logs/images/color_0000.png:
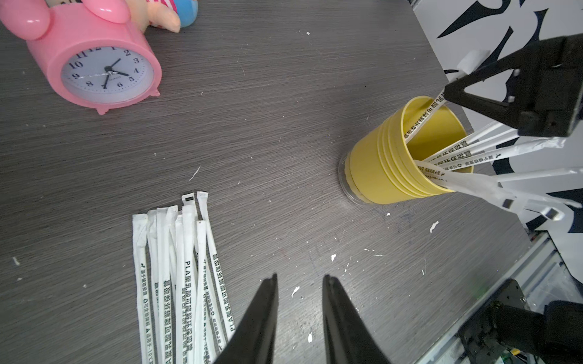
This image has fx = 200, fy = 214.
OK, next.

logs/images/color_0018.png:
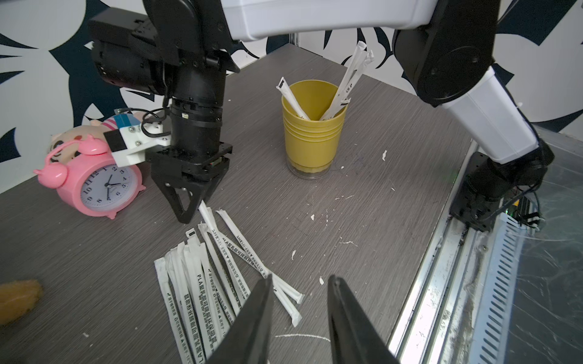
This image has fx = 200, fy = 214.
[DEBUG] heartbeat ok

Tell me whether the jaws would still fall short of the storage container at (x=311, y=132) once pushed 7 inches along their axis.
Yes

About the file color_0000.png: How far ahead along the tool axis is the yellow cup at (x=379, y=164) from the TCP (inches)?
Roughly 6.9 inches

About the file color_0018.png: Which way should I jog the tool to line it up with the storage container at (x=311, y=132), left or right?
Right

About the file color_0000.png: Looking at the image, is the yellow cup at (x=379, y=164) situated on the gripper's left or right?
Right

